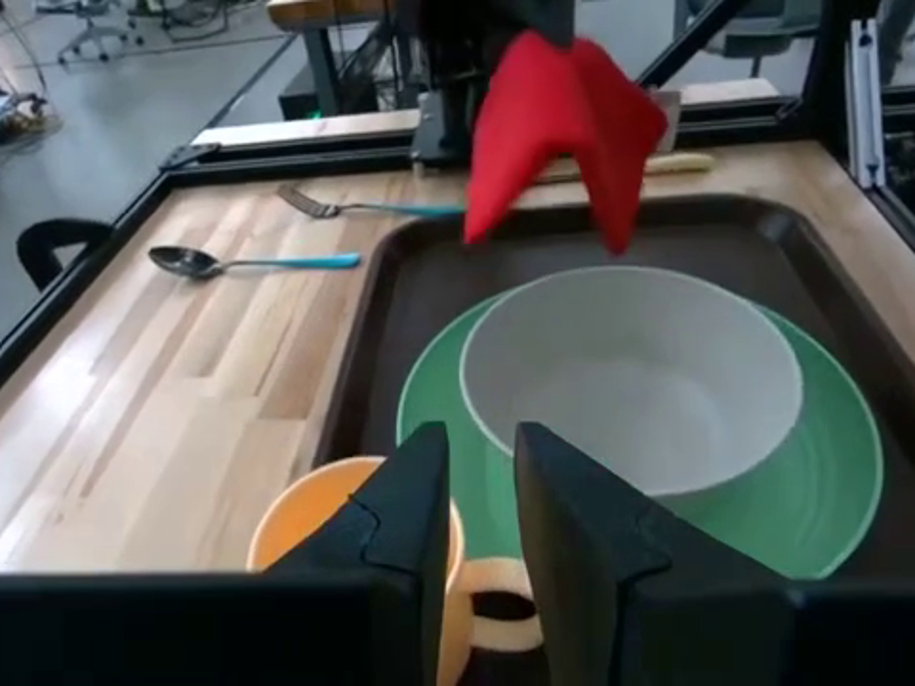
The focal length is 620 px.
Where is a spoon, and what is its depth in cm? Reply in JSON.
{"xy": [189, 263], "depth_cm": 57.8}
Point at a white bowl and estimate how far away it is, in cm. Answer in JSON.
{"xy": [622, 353], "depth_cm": 39.4}
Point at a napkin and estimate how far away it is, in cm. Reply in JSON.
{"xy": [567, 107], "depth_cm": 35.4}
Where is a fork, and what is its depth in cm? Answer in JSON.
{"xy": [307, 206], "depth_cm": 65.9}
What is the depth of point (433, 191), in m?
0.652
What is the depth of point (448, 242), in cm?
56.6
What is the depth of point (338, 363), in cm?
46.6
